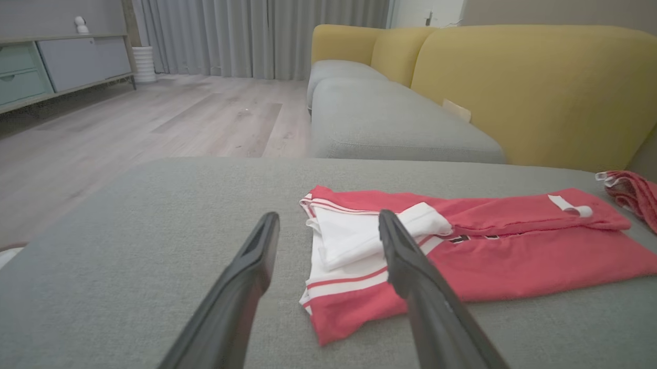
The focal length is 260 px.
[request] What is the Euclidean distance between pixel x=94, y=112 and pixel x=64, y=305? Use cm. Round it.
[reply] 234 cm
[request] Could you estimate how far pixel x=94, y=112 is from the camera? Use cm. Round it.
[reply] 187 cm
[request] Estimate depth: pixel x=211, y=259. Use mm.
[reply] 255 mm
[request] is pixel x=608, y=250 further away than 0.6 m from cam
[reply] Nope
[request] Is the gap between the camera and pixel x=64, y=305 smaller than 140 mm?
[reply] Nope
